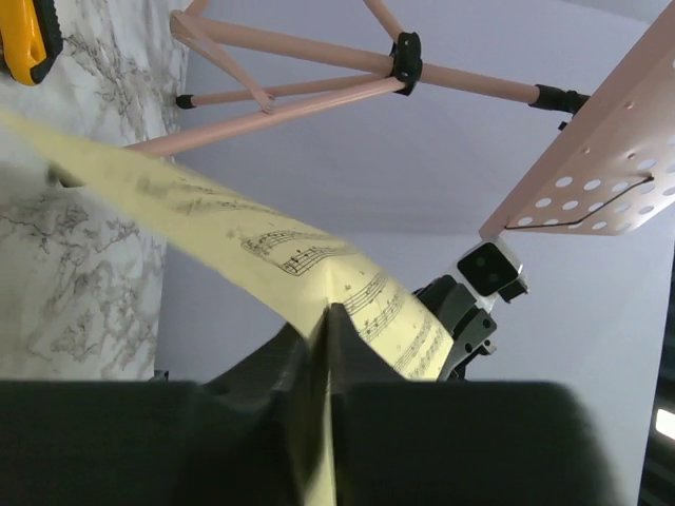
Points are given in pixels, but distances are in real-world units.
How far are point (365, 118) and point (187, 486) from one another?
0.73 m

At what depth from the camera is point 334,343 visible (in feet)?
0.34

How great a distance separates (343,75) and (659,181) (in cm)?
49.6

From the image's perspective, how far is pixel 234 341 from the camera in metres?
0.69

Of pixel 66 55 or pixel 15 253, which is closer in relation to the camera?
pixel 15 253

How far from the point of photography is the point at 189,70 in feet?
2.13

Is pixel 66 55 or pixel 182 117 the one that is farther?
pixel 182 117

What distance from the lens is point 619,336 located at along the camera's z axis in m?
0.79

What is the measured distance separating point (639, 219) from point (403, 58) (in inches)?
18.65

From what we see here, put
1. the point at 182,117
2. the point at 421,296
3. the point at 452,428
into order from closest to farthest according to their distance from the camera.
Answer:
1. the point at 452,428
2. the point at 421,296
3. the point at 182,117

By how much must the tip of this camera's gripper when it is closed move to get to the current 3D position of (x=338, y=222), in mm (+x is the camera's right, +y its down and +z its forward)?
(2, -79, 562)

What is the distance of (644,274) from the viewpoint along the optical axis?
79.5cm

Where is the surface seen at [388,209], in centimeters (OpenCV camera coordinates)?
(8.3, -8.6, 72.7)

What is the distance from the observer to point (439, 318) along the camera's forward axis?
32.4 centimetres

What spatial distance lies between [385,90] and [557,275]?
54.9 cm

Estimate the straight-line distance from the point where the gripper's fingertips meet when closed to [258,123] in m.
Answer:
0.23

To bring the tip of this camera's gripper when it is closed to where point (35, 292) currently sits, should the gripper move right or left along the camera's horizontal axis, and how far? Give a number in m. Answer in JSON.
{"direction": "left", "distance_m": 0.183}

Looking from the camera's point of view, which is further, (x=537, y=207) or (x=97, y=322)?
(x=537, y=207)

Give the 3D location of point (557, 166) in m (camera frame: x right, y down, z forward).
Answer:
(0.252, -0.107, 0.477)

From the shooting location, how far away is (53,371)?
290mm

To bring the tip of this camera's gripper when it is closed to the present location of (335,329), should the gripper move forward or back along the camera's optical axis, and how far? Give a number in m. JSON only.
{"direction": "back", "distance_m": 0.035}

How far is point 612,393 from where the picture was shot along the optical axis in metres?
0.79

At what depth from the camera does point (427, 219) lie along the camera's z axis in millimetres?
741

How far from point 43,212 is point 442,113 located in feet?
2.13

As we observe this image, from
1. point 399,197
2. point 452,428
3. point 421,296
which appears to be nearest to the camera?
point 452,428

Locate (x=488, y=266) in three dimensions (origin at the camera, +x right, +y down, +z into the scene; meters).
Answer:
(0.131, 0.007, 0.365)

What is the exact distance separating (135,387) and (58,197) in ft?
0.97
